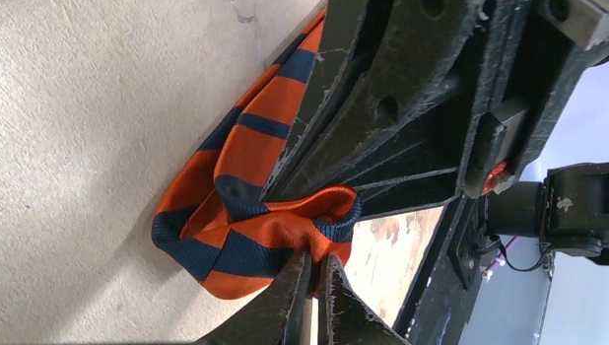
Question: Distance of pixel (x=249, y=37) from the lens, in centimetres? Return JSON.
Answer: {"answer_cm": 20.7}

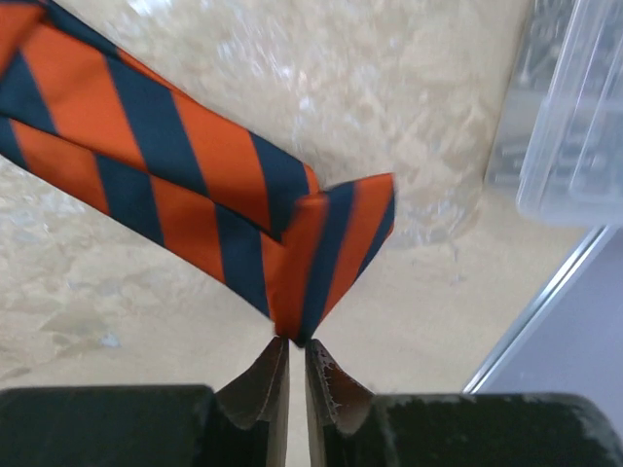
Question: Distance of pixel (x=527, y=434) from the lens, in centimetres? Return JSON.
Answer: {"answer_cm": 3.2}

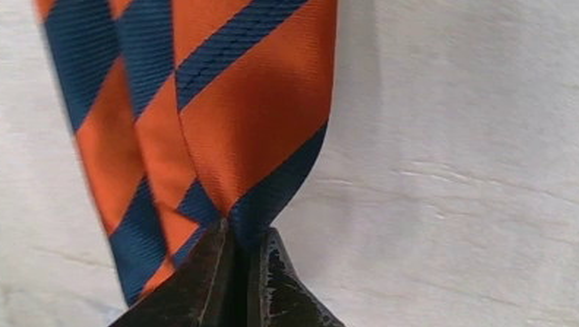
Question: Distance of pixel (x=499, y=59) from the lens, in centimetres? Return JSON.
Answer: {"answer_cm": 15.0}

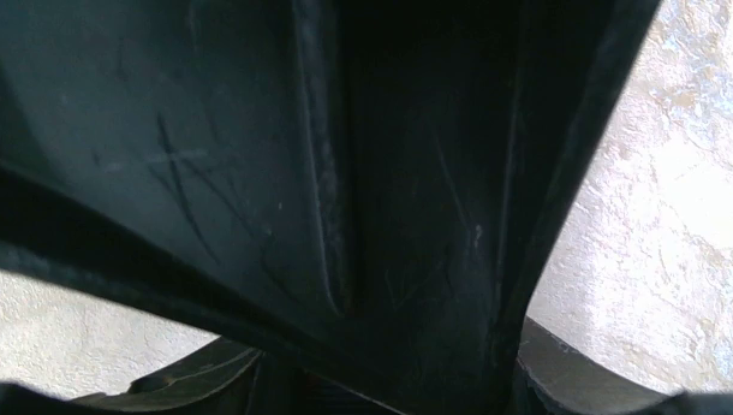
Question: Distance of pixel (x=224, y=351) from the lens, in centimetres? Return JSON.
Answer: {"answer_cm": 9.1}

